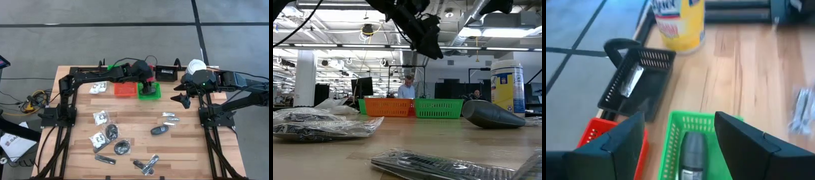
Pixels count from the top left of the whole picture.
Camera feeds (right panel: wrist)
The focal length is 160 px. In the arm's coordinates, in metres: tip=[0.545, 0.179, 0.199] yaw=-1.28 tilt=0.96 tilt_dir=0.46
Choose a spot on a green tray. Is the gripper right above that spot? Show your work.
Green tray: pixel (676, 139)
Where the gripper would land: (699, 162)
Error right in the picture ~ -0.036 m
Error up in the picture ~ 0.042 m
Picture right, in the arm's axes = (cos(yaw), sin(yaw)) = (cos(-1.28), sin(-1.28)) = (0.287, -0.958)
Picture up, in the arm's axes = (-sin(yaw), cos(yaw)) = (0.958, 0.287)
Move = error right * picture right + error up * picture up = -0.036 * (0.287, -0.958) + 0.042 * (0.958, 0.287) = (0.030, 0.047) m
Goal = tip + move = (0.545, 0.179) + (0.030, 0.047) = (0.575, 0.226) m
Distance to move = sqrt(0.030**2 + 0.047**2) = 0.056 m
Lined up (within 0.02 m)? 0.056 >= 0.02, so no
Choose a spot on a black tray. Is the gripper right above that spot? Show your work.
Black tray: pixel (639, 84)
Where the gripper would land: (699, 162)
Error right in the picture ~ -0.120 m
Error up in the picture ~ 0.175 m
Picture right, in the arm's axes = (cos(yaw), sin(yaw)) = (cos(-1.28), sin(-1.28)) = (0.287, -0.958)
Picture up, in the arm's axes = (-sin(yaw), cos(yaw)) = (0.958, 0.287)
Move = error right * picture right + error up * picture up = -0.120 * (0.287, -0.958) + 0.175 * (0.958, 0.287) = (0.133, 0.165) m
Goal = tip + move = (0.545, 0.179) + (0.133, 0.165) = (0.678, 0.344) m
Distance to move = sqrt(0.133**2 + 0.165**2) = 0.212 m
Lined up (within 0.02 m)? 0.212 >= 0.02, so no
